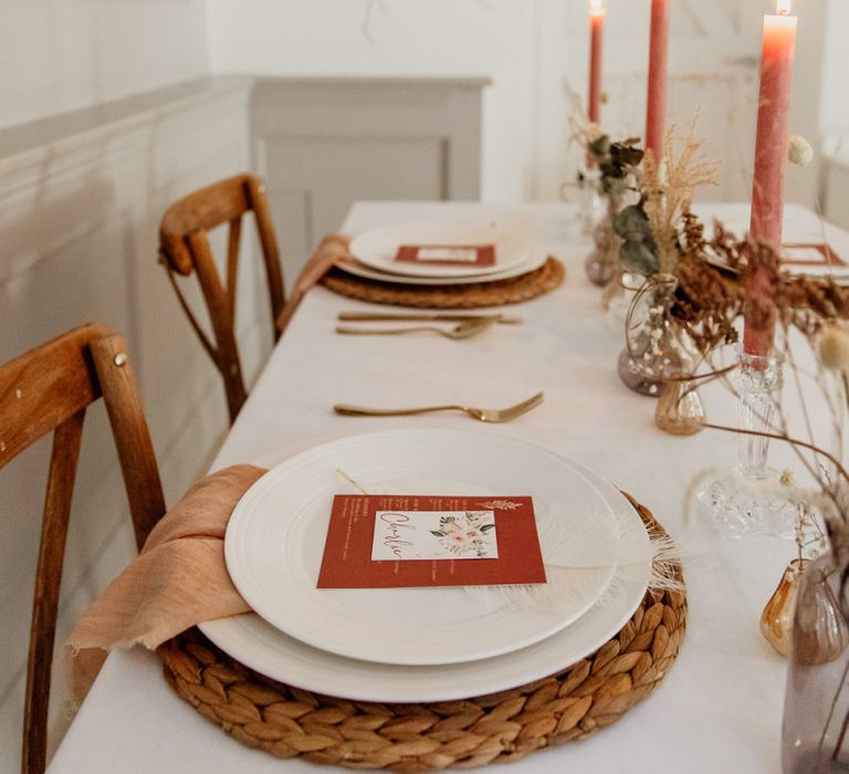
how far away is pixel (439, 512) from the camera in this shot
Answer in cm.
Approx. 113.8 centimetres
Let me know the depth of the wicker placemat at (436, 721). Answer in cm.
Approx. 93.1 centimetres
What is the direct line distance between the gold cutlery at (470, 410) and the terracotta menu card at (429, 543)? Answer in cm.
Approx. 31.1 centimetres
From where this photo was taken, how far away is the gold cutlery at (470, 410)? Answer in cm.
Approx. 138.9 centimetres
What's the distance to the peach gauze napkin at (165, 582) from the camera position? Answer in cm.
Approx. 101.8 centimetres
What's the depth to the white dinner plate at (458, 676)? Answer in cm.
Approx. 95.1 centimetres
